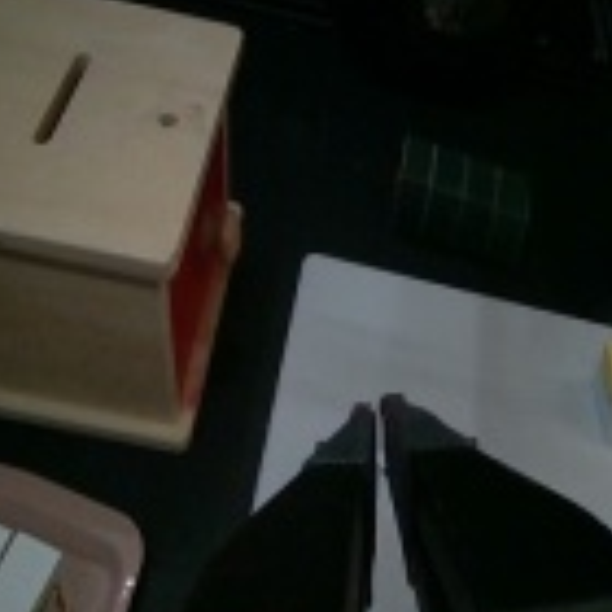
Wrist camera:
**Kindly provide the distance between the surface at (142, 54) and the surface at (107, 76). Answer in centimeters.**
About 2.2 cm, straight-line.

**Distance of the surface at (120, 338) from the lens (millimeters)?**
Its depth is about 337 mm.

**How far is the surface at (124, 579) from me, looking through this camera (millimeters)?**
Close to 330 mm.

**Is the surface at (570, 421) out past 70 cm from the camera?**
No

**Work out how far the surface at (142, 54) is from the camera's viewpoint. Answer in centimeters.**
Roughly 37.6 cm.

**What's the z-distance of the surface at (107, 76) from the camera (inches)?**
Around 14.4 in.

